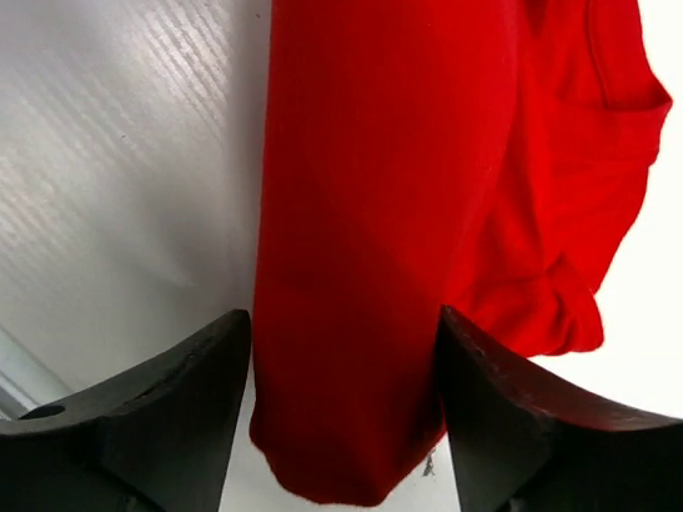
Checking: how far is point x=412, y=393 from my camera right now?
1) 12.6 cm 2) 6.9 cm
1
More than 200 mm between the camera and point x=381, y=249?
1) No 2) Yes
1
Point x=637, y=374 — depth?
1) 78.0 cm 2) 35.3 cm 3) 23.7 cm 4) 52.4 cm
3
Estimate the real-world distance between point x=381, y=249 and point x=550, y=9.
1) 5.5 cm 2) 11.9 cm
2
